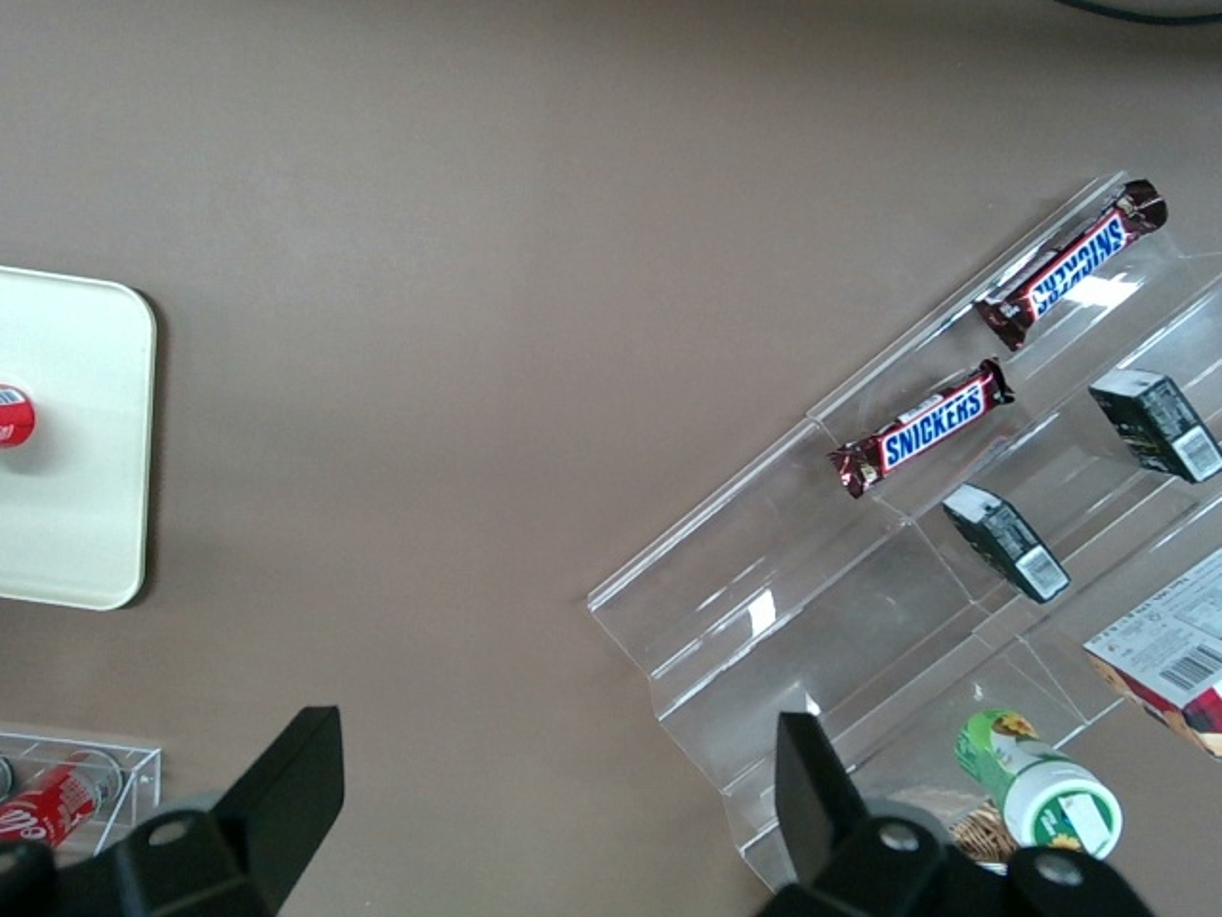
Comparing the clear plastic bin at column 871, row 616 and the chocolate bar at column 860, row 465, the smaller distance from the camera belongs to the chocolate bar.
